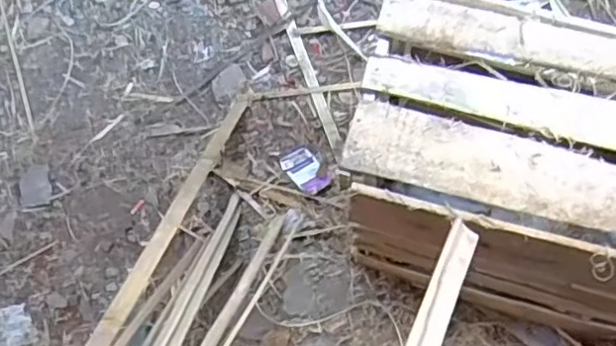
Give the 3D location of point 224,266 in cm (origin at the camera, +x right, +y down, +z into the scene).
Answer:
(-15.6, 17.4, 117.0)

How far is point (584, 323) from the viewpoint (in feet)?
3.53

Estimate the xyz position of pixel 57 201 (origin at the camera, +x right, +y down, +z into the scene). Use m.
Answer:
(-0.503, 0.057, 1.265)

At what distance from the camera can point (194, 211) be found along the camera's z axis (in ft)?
4.02

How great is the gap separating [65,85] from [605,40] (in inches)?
41.55

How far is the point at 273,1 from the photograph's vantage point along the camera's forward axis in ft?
4.61

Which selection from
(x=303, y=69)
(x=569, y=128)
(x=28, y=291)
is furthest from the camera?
(x=303, y=69)

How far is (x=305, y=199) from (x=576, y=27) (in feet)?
1.88

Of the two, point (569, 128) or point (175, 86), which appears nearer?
point (569, 128)

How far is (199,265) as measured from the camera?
0.99 meters

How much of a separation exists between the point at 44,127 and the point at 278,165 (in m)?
0.51

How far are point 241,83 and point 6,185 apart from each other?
0.52 meters

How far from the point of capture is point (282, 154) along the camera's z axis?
126.7 cm

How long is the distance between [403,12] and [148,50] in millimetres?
697

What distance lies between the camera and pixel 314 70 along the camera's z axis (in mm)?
1335

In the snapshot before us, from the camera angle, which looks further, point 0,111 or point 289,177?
point 0,111

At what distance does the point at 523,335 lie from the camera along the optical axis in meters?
1.12

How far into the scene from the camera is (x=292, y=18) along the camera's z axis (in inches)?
54.36

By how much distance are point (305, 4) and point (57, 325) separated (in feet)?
2.74

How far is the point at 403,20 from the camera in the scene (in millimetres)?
880

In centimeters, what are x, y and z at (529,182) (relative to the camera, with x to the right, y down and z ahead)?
(27.4, 1.2, 77.8)

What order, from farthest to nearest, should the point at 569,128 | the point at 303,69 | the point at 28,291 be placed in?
the point at 303,69 > the point at 28,291 > the point at 569,128
